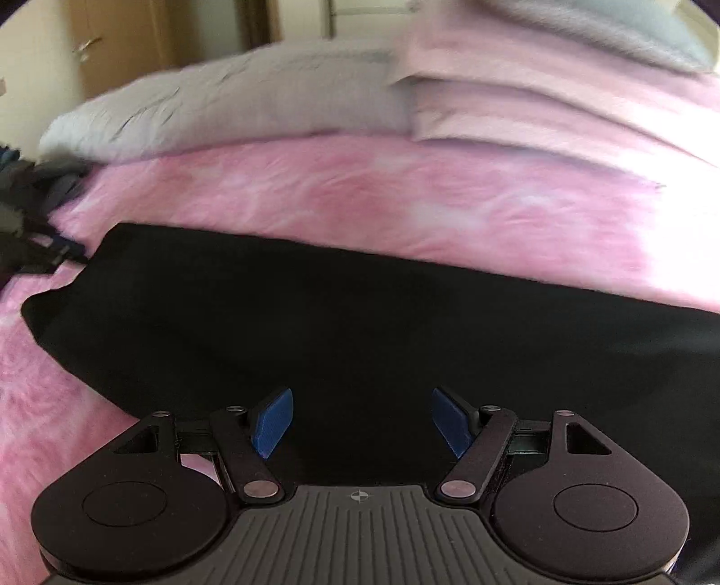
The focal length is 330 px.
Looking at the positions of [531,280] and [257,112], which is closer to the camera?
[531,280]

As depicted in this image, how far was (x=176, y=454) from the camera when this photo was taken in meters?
0.065

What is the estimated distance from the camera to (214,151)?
15.62 inches

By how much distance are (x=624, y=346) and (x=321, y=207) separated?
0.902 ft

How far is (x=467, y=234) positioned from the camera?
26.0cm

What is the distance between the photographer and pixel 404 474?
0.501 feet

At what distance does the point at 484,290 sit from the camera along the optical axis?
21.9 centimetres

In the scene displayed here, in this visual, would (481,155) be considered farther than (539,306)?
Yes

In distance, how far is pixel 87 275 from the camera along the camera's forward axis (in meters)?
0.260

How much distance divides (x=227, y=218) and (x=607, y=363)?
33.5 cm

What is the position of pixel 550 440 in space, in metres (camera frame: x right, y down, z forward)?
(0.050, 0.033, 0.069)

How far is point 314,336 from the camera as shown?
20.5 cm

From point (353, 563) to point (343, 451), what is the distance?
12.8 centimetres

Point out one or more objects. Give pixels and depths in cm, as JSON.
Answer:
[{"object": "long black garment", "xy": [360, 324], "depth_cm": 20.8}, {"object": "pink rose-patterned blanket", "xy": [405, 194], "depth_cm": 29.9}]

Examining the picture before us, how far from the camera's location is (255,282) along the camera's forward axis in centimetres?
23.6

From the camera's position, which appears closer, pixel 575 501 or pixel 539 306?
pixel 575 501

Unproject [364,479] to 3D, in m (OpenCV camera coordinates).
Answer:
(0.005, 0.084, 0.153)
